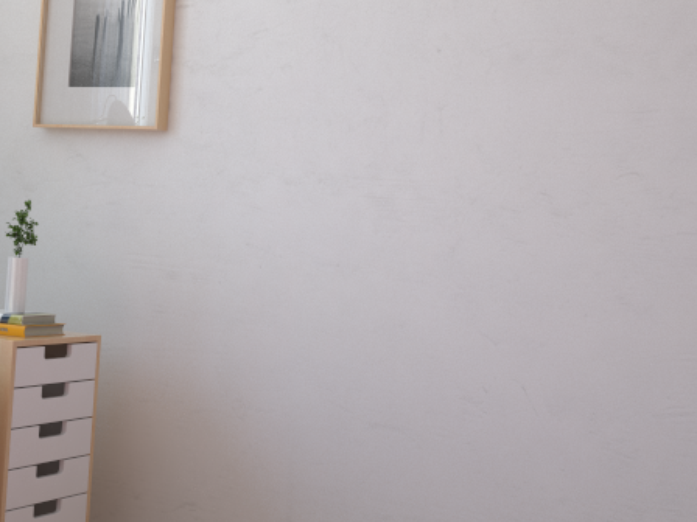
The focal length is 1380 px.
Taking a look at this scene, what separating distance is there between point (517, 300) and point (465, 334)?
0.16 m

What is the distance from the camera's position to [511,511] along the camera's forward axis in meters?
3.34

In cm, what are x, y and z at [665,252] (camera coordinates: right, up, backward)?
(73, 2, -318)

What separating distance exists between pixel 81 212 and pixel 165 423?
2.13ft

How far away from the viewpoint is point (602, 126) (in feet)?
10.6

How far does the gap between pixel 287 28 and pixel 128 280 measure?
0.83 meters

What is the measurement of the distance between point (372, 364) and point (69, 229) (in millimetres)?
1020

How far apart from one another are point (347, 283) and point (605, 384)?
0.71m

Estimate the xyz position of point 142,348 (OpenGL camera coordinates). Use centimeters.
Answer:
(-57, -24, -381)

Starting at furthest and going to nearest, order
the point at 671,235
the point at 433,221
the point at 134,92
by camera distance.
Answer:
the point at 134,92 > the point at 433,221 > the point at 671,235

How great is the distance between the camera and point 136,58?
3.78 meters

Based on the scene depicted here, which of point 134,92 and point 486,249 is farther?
point 134,92

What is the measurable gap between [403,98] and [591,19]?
0.52 m

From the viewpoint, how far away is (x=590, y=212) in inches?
128

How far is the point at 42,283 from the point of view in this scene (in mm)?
3969

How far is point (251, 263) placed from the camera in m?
3.66

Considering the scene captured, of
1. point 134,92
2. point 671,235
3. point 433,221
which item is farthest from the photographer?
point 134,92

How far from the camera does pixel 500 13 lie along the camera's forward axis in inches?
132

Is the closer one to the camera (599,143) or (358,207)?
(599,143)

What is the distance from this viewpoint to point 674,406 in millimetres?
3172

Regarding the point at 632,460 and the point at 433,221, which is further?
the point at 433,221

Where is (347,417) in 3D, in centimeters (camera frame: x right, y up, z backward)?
(0, -39, -354)

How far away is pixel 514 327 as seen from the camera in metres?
3.34
